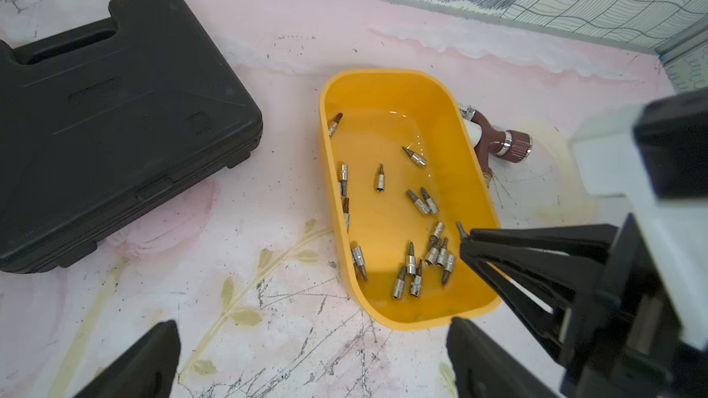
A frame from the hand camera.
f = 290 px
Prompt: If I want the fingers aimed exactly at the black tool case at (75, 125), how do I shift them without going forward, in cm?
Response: left by 19.5, then up by 1.5

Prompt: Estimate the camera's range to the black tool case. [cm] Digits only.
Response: 23.6

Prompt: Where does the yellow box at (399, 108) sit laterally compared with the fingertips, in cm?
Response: right by 11.2

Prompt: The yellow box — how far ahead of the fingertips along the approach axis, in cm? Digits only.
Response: 30.6

